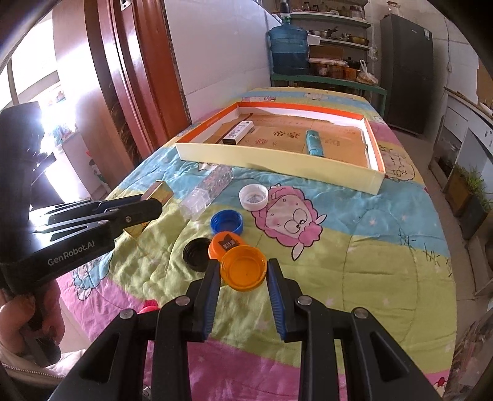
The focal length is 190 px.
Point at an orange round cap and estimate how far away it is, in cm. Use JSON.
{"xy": [243, 265], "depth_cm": 11.8}
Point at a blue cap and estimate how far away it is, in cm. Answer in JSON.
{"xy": [225, 220], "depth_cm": 18.6}
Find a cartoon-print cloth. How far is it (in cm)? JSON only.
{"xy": [353, 248], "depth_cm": 15.0}
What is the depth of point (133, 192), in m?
0.253
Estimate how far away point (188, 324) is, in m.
0.065
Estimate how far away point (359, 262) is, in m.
0.140
